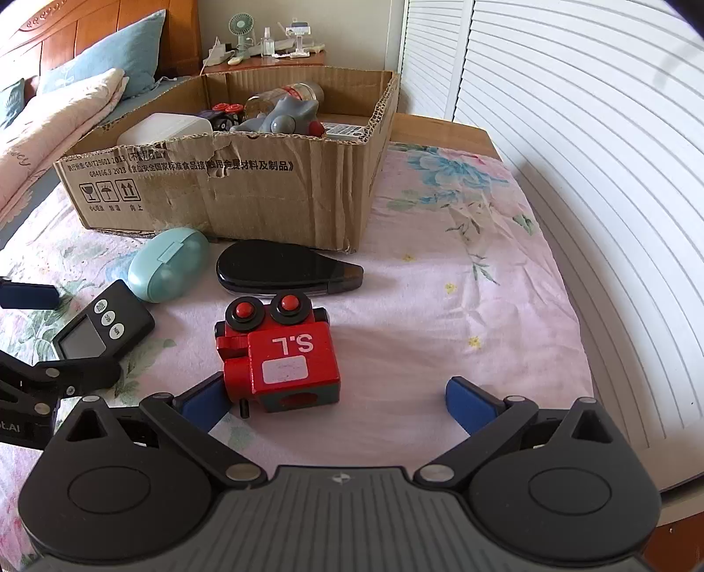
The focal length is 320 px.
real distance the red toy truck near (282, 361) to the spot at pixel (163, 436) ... 6.5 cm
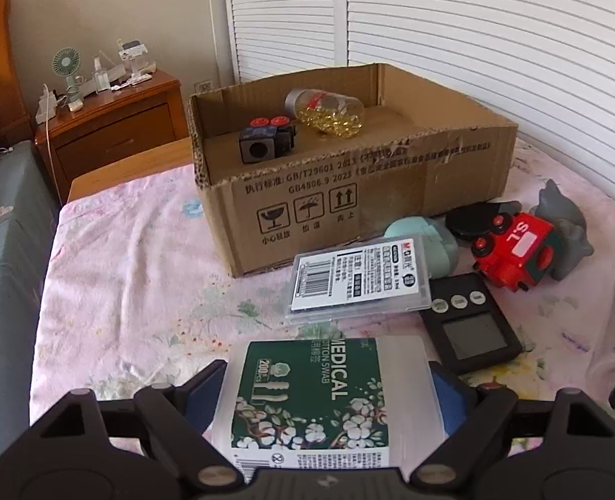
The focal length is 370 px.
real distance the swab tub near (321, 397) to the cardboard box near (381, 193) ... 16.5 cm
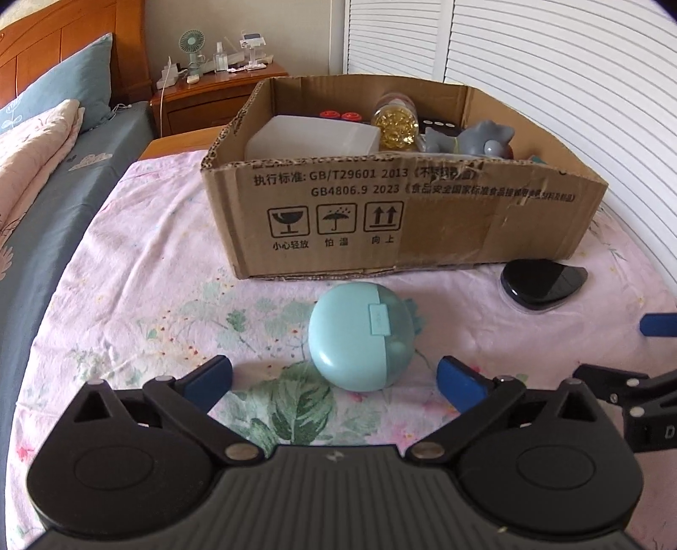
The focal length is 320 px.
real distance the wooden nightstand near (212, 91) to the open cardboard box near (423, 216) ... 98.5 cm
